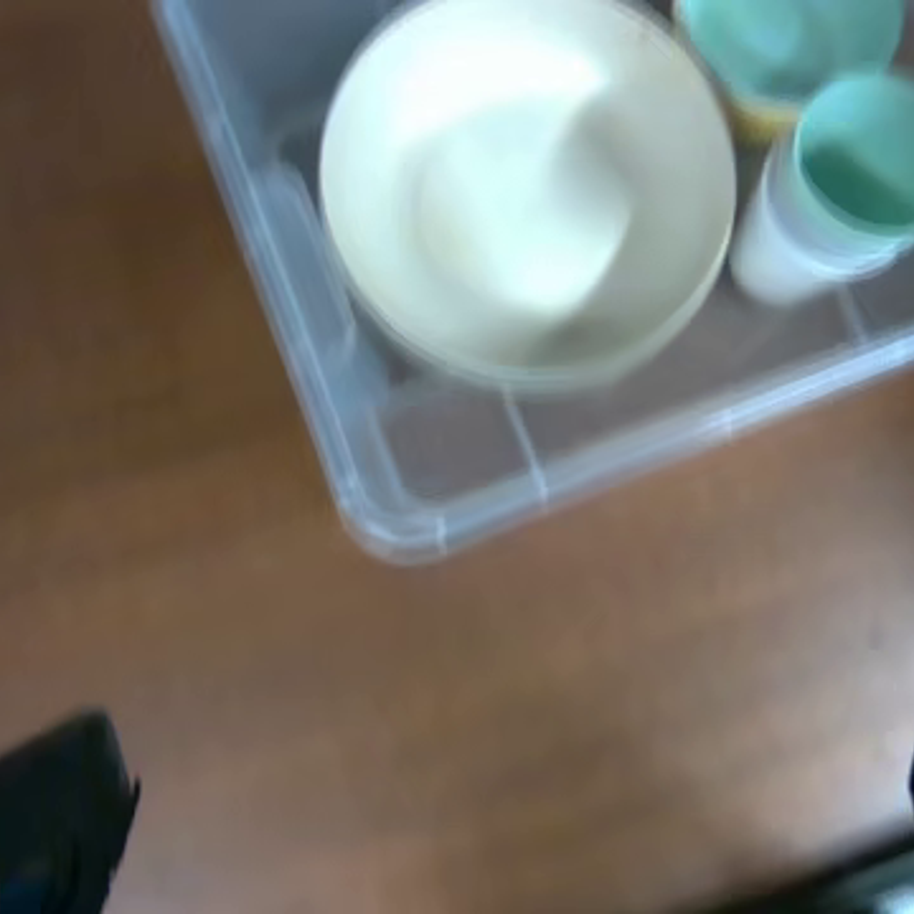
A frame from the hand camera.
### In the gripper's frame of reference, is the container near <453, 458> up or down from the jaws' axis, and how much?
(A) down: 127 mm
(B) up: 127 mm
(A)

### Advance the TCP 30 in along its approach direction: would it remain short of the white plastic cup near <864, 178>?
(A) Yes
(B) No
(B)

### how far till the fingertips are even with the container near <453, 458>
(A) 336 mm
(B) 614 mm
(A)

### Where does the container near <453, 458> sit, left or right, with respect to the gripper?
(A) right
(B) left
(B)

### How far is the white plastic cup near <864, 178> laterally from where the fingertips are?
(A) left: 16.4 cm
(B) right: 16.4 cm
(B)

